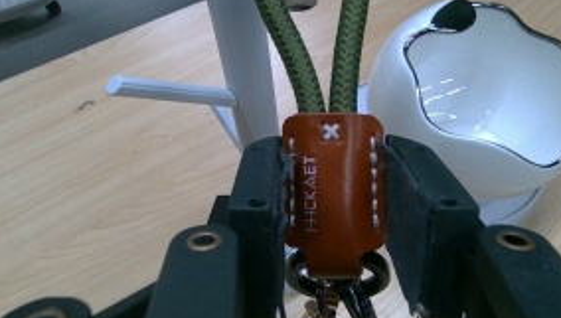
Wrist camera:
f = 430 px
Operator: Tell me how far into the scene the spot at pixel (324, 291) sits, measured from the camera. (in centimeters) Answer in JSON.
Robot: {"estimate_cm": 10.1}
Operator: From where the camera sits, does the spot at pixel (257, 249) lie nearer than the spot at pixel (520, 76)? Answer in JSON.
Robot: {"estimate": true}
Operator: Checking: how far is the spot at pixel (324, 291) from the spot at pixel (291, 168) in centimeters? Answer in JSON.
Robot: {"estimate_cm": 3.0}
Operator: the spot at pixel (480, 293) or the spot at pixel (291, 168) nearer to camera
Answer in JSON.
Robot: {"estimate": "spot at pixel (480, 293)"}
